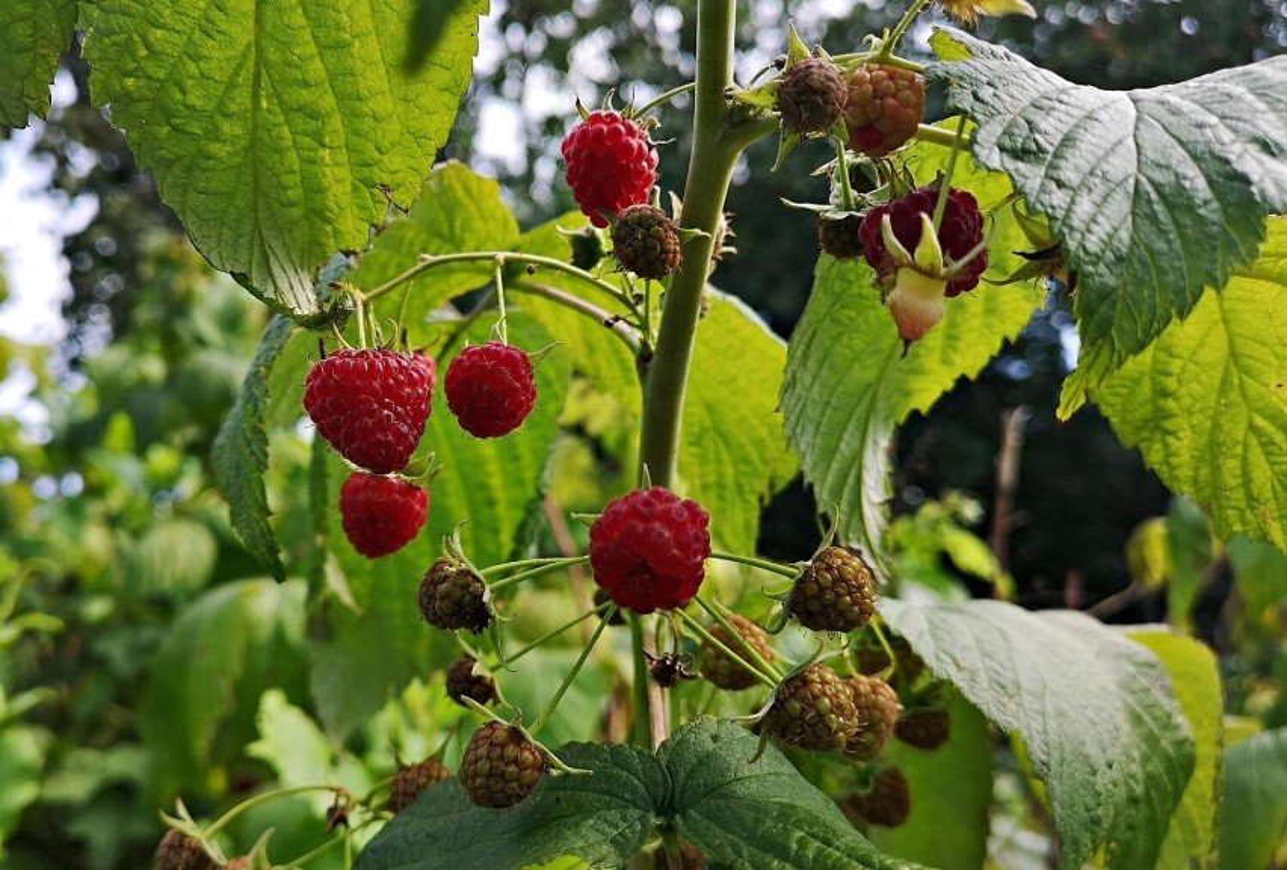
Could you tell me the width of the unripe green raspberry at 813,710 (millimetres)? Just the number.
Answer: 14
Looking at this picture, how long is the raspberry stem at 571,672 (millimetres)? Just the number.
Answer: 22
What distance is the unripe green raspberry at 813,710 from the camera at (millimetres)? Just the number.
Answer: 263
